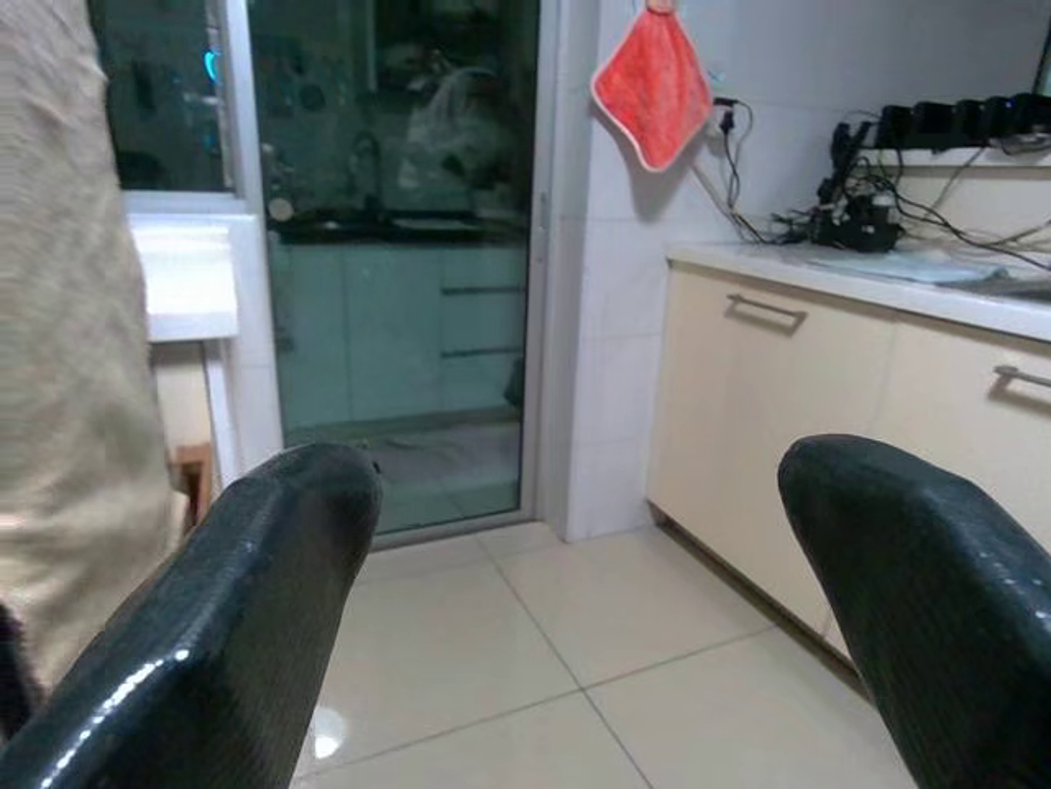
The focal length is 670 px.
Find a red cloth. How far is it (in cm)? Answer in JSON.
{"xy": [651, 86], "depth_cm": 125.0}
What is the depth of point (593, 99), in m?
1.266
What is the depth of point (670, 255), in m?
1.422
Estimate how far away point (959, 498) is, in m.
0.069
